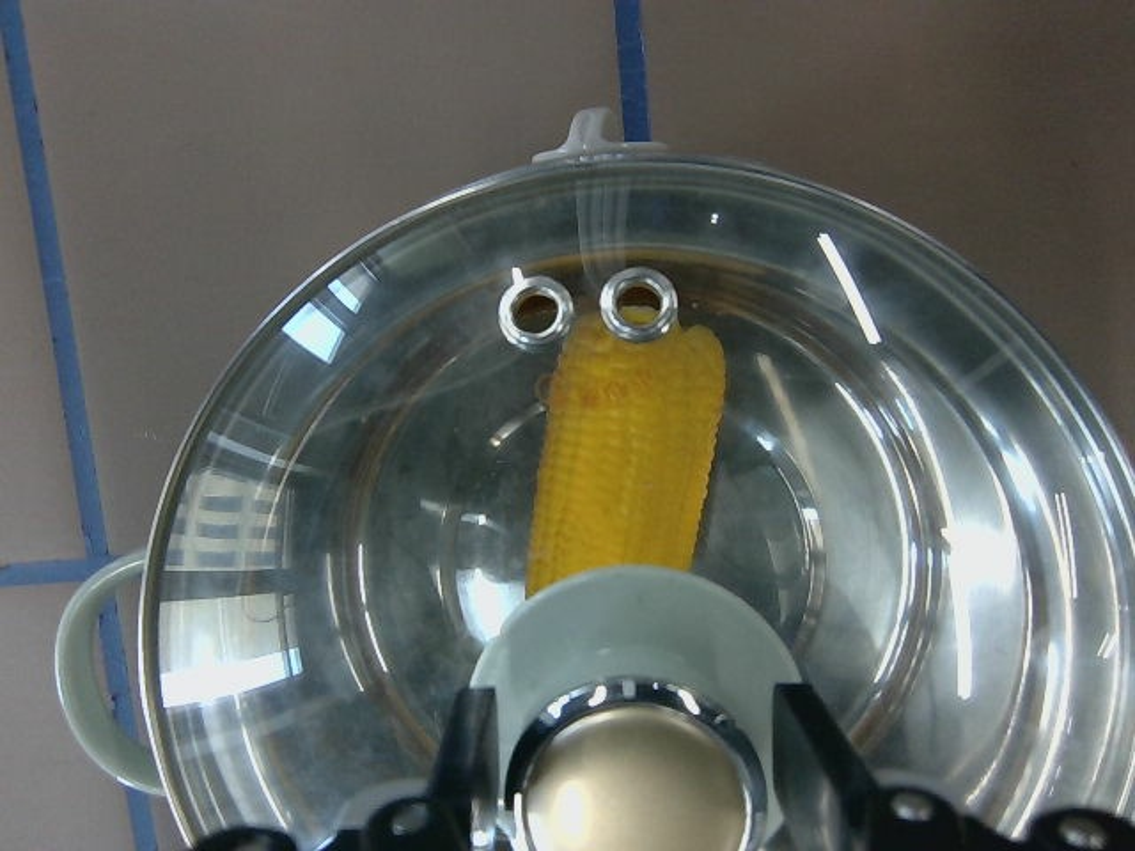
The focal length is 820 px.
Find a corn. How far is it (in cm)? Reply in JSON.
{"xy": [632, 406], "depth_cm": 22.8}
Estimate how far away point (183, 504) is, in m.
0.197
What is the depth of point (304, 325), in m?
0.196
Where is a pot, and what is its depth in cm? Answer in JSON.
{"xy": [919, 504], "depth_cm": 25.5}
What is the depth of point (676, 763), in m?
0.138
